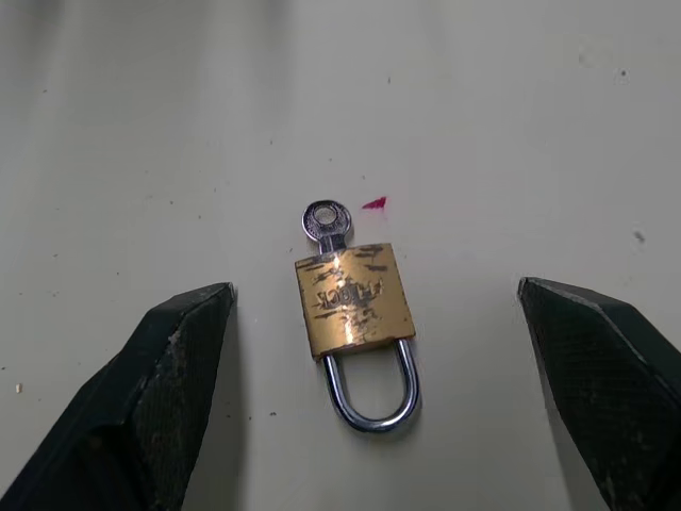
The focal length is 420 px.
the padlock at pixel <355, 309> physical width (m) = 0.023
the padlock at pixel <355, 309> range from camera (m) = 0.092
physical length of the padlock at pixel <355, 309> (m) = 0.057
